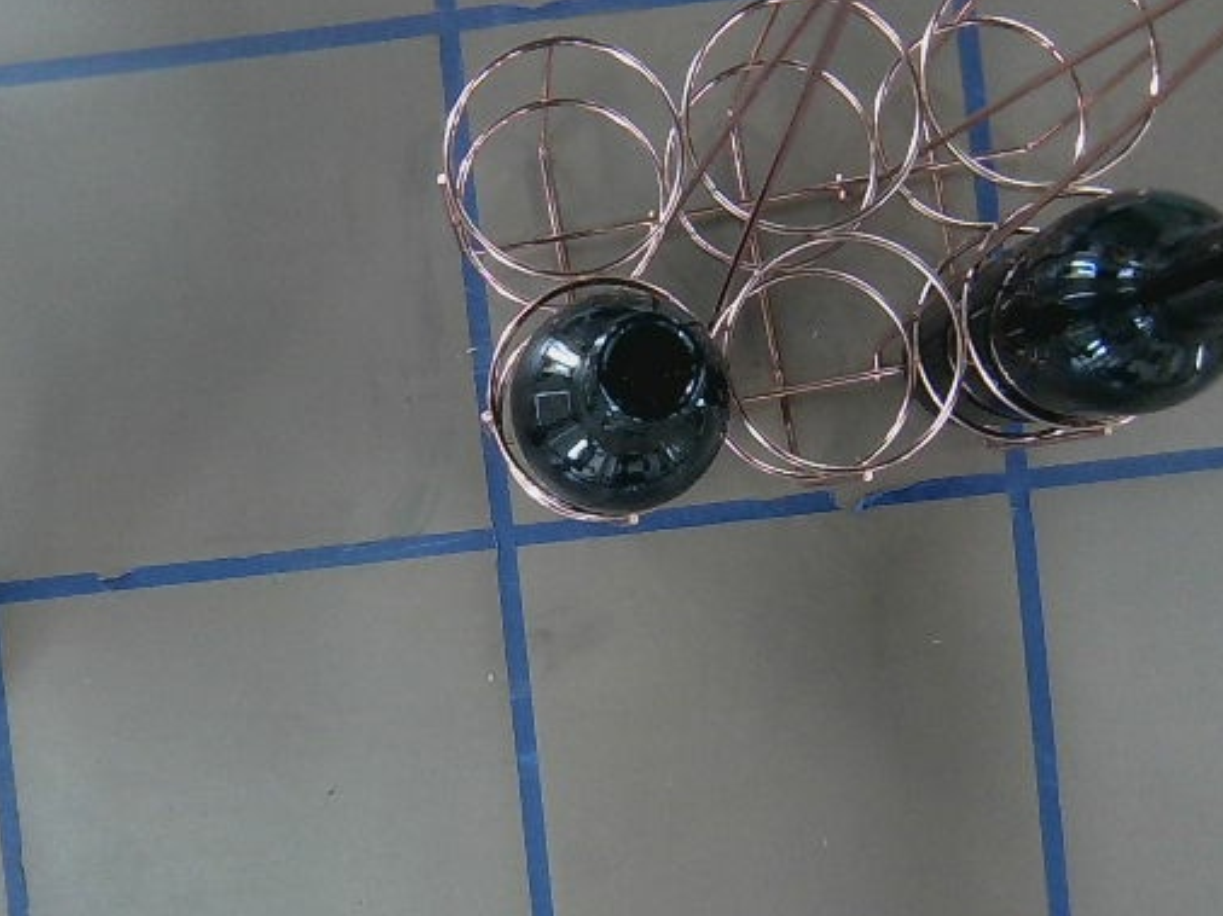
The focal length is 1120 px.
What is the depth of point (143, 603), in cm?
52.1
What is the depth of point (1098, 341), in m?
0.350
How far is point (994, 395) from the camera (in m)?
0.409
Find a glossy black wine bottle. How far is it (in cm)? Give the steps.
Position in the image: (1125, 308)
Opposite edges: (1129, 191), (1141, 411)
Apparent size = sqrt((1141 - 1129)**2 + (411 - 191)**2) = 220 px
Actual size ~ 7.0 cm
Depth = focal length * actual size / apparent size = 1120 * 7.0 / 220 = 35.6 cm
